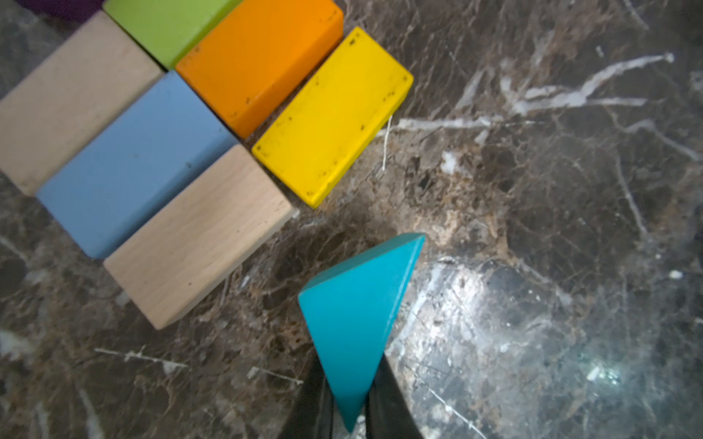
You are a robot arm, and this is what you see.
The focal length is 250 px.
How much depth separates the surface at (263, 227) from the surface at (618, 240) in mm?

23 millimeters

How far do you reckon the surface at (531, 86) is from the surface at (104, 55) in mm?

168 millimeters

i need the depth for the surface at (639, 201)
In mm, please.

110 millimeters

